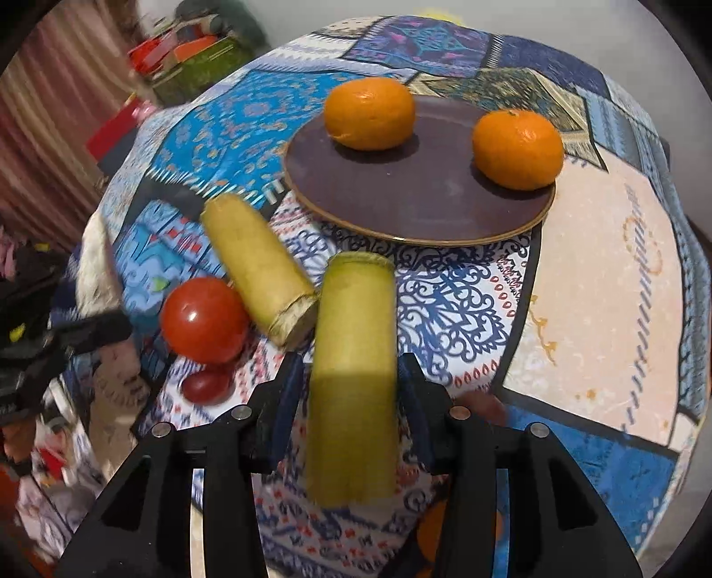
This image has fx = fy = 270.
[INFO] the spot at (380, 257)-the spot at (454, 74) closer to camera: the spot at (380, 257)
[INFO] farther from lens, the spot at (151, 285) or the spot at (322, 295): the spot at (151, 285)
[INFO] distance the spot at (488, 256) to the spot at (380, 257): 2.6 inches
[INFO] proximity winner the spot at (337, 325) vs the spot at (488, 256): the spot at (337, 325)
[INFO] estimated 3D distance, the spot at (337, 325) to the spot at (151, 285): 6.5 inches
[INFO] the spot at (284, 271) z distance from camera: 5.1 inches
